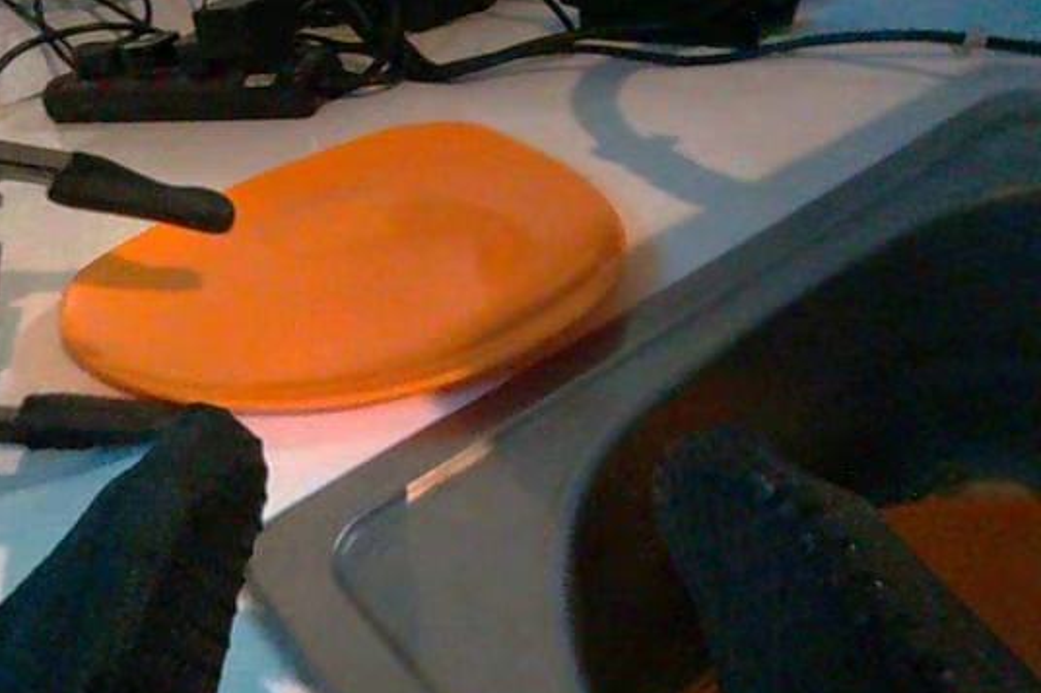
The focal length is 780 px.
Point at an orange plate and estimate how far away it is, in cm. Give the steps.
Position in the image: (412, 259)
Opposite edges: (78, 361), (604, 200)
Size in the image = √((604 - 78)² + (361 - 200)²) = 550 px
Real size ≈ 21.9 cm
Distance from the camera = focal length × real size / size in the image = 780 × 21.9 / 550 = 31.1 cm
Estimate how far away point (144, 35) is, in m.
0.613
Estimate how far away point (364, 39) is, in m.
0.587
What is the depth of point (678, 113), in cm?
42.4
